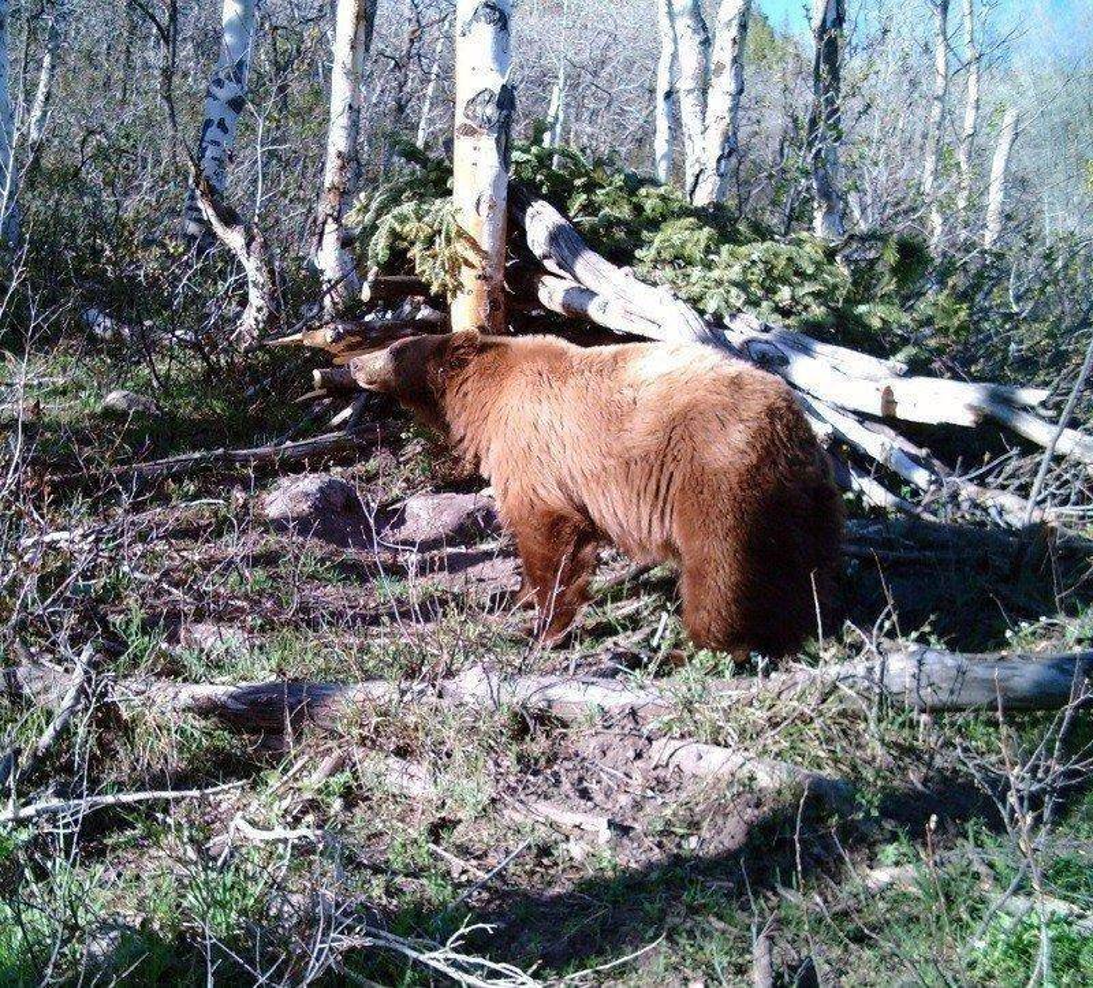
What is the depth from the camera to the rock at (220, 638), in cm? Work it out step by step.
Edges: (178, 634), (252, 643)
Real size parallel to the image plane ≈ 39.4 cm
Size in the image = √((252 - 178)² + (643 - 634)²) = 75 px
Focal length ≈ 990 px
Depth = focal length × real size / size in the image = 990 × 39.4 / 75 = 520.1 cm
